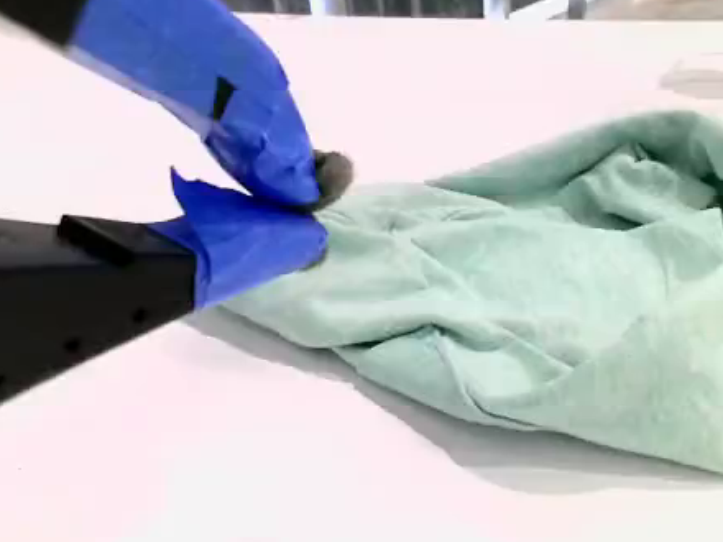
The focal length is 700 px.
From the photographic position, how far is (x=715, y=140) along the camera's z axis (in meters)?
0.16

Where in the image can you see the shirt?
(607, 299)

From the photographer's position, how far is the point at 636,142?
174 mm

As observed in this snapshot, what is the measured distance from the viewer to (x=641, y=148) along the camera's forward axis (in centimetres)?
17.4

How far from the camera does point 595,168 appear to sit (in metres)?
0.18
